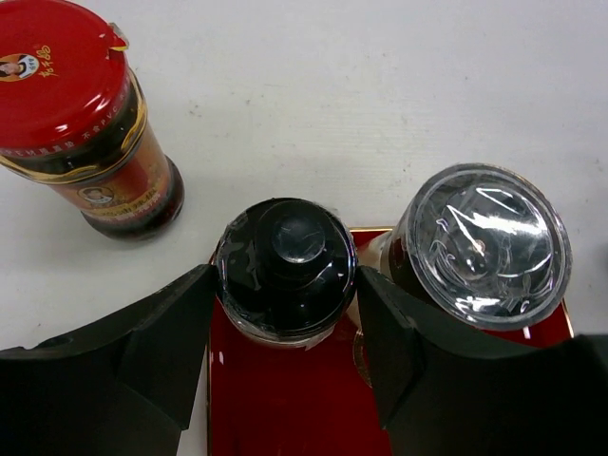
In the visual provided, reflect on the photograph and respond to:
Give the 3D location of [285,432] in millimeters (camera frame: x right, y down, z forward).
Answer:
(-7, 122, 226)

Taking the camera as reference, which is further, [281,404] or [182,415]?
[281,404]

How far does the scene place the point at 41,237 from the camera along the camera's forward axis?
24.6cm

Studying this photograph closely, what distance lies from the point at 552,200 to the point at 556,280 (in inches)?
8.08

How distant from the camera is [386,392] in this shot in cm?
10.4

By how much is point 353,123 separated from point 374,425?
0.219 metres

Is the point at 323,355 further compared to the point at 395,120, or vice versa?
the point at 395,120

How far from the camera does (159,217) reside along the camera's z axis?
23.0 cm

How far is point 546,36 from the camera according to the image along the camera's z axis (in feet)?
1.147

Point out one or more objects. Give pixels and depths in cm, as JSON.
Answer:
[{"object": "black-capped white bottle", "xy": [285, 260], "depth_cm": 10.7}, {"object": "red tray", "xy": [285, 408], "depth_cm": 23.0}, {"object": "silver-lidded jar", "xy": [481, 243], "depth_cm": 13.1}]

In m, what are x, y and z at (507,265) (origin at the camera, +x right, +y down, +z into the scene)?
(0.074, 0.011, 0.130)

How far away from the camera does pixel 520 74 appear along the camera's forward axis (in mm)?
332

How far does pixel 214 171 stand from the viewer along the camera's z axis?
0.273 meters

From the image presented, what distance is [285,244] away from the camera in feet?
0.356

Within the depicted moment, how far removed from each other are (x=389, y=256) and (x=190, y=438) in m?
0.167

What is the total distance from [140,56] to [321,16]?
6.29 inches

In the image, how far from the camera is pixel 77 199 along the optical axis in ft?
0.595

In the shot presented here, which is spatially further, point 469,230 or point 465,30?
point 465,30
